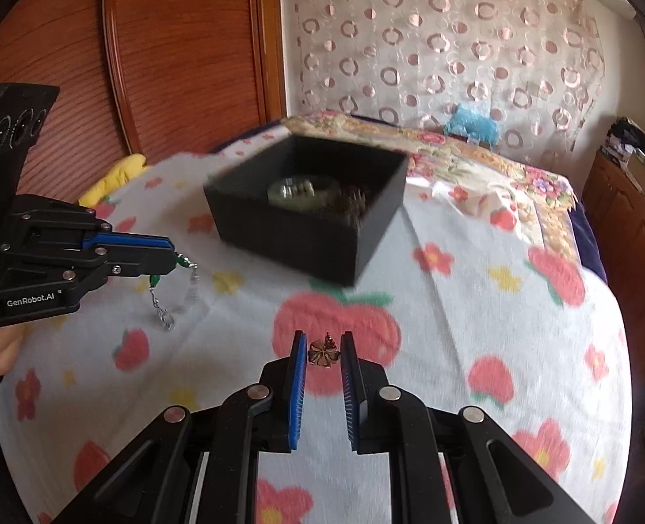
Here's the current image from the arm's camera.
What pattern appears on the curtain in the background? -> The curtain has a pattern of rings and dots.
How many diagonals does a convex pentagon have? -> Five diagonals
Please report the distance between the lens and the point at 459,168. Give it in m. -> 0.931
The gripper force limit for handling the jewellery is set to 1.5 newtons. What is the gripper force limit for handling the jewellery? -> The gripper force limit is 1.5 newtons.
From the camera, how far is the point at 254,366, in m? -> 0.149
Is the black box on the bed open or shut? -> The black box is open at the top.
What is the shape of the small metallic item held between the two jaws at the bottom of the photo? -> The small metallic item is shaped like a flower.
